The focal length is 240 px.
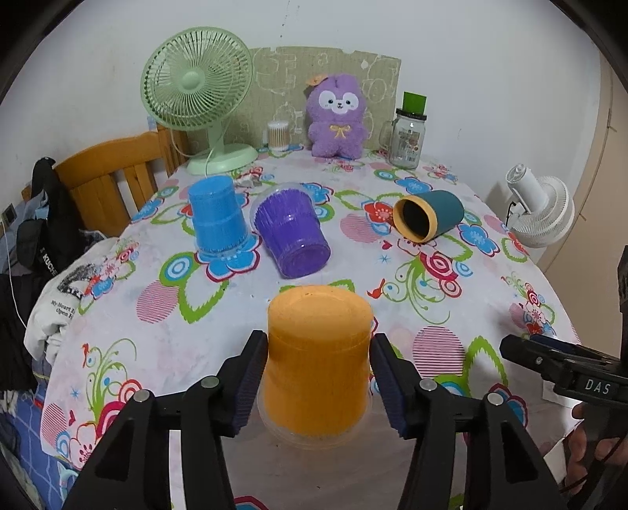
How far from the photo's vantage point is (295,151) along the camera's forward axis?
0.55 m

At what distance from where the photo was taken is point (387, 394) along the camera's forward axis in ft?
0.27

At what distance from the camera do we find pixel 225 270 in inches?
10.05

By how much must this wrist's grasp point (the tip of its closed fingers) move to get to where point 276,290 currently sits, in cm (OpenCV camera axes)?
(-4.0, -1.8, 10.9)

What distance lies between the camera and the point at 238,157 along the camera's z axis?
47.0 centimetres

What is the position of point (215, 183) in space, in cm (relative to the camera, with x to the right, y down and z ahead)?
(-11.3, -10.1, 24.1)

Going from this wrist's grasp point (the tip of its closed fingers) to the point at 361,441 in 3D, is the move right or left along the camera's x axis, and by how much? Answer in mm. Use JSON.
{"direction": "right", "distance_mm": 33}

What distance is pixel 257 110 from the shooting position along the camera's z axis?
501 millimetres

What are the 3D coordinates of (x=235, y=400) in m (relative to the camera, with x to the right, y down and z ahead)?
(-0.027, 0.042, 0.069)

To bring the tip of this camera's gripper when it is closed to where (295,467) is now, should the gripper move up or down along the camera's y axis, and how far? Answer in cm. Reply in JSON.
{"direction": "down", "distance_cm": 10.0}

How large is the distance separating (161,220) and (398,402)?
403 mm

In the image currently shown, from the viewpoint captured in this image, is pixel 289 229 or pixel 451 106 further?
pixel 451 106

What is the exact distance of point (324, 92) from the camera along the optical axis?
43.6 cm

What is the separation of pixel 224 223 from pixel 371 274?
17.1 centimetres

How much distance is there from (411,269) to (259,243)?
0.604 ft

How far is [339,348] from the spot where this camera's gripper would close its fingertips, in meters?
0.03

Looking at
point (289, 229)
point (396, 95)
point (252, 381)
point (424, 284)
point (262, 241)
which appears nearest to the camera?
point (252, 381)

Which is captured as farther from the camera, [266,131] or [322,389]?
[266,131]

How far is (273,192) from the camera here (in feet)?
0.78

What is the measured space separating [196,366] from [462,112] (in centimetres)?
83.3

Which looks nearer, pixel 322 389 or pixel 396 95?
pixel 322 389

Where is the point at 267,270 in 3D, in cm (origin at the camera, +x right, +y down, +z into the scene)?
(-5.3, -0.2, 25.8)

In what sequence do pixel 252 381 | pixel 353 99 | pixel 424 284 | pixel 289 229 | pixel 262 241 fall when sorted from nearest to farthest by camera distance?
pixel 252 381
pixel 289 229
pixel 424 284
pixel 262 241
pixel 353 99

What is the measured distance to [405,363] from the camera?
0.291 feet

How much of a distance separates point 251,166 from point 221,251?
297 mm

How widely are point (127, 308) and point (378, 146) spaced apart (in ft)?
2.20

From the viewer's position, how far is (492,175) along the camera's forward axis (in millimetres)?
637
